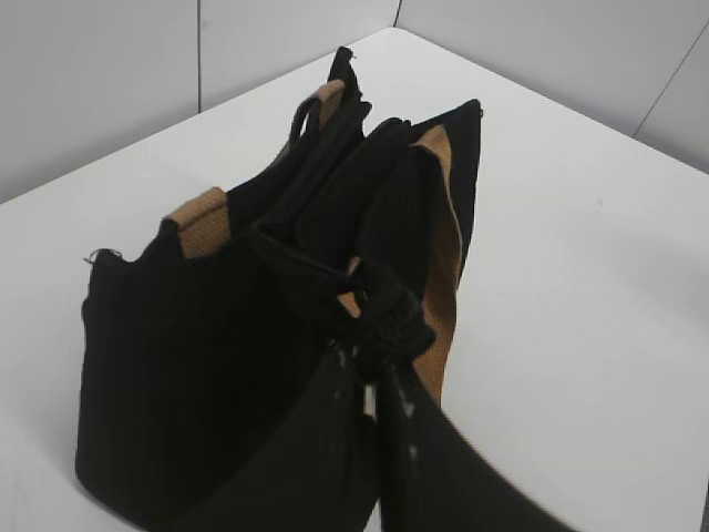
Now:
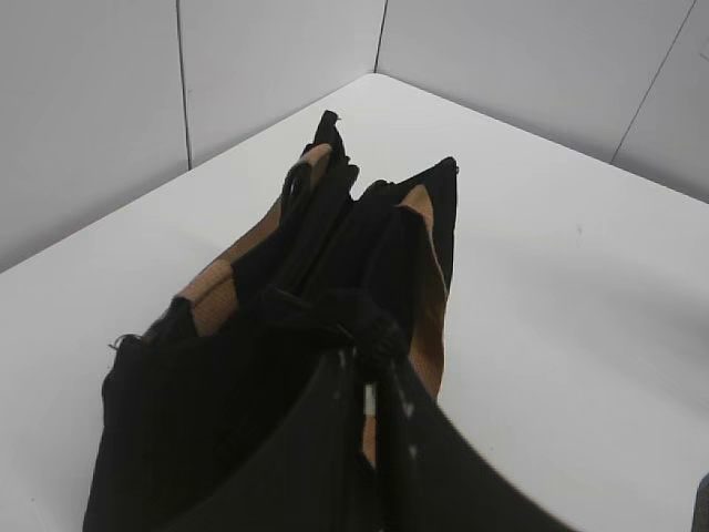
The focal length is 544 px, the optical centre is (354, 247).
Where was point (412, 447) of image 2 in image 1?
on the gripper
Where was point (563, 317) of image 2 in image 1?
[577, 290]
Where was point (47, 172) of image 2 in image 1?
[49, 101]
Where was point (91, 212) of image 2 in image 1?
[94, 148]
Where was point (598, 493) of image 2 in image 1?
[605, 468]
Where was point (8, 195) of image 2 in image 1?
[8, 122]
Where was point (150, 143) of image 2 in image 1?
[158, 80]
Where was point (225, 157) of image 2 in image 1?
[236, 103]
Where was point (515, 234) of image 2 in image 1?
[532, 202]
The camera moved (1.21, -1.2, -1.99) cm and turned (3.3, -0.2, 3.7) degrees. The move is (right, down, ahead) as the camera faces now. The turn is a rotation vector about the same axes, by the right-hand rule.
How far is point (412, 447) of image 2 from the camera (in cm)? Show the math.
Same point in image 1: it moves with the camera, so can't triangulate
Estimated depth ≈ 8.0 cm
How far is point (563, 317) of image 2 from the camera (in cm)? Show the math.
Same point in image 1: (577, 290)
Lens distortion: small
Without the rotation = (577, 290) rotated by (-3.3, 0.2, -3.7) degrees = (584, 307)
Shift in x = 584 − 563 = 21 px
Pixels from centre = 584 − 354 = 230 px
Depth = (focal length × move right − pixels from centre × move ahead) / shift = (544 × 1.21 − 230 × (-1.99)) / 21 = (658.24 − (-457.7)) / 21 = 1115.94 / 21 = 53.1 cm
